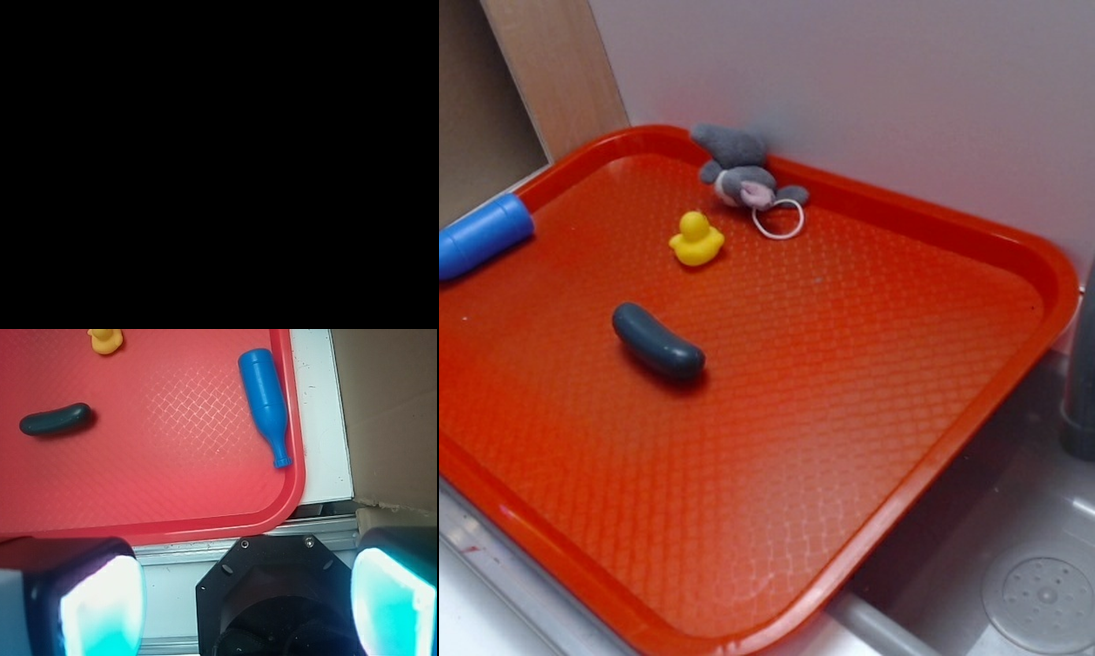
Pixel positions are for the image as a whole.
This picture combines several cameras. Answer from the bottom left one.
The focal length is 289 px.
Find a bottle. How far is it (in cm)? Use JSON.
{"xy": [266, 403], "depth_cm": 26.0}
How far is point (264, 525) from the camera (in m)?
0.268
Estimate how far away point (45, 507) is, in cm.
28.5
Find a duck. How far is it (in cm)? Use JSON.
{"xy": [105, 337], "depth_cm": 27.9}
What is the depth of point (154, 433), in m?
0.288
